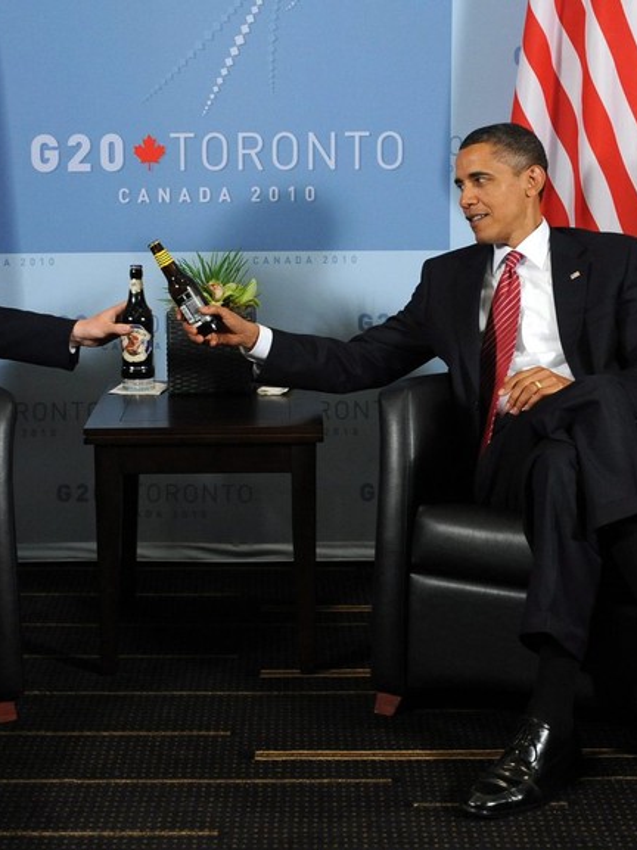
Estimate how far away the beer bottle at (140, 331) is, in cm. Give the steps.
Edges: (135, 264), (138, 382)
True span ~ 29.0 cm
Span in the image = sqrt((138 - 135)**2 + (382 - 264)**2) = 118 px
Focal length ~ 1520 px
Depth = focal length * true span / span in the image = 1520 * 29.0 / 118 = 373.6 cm
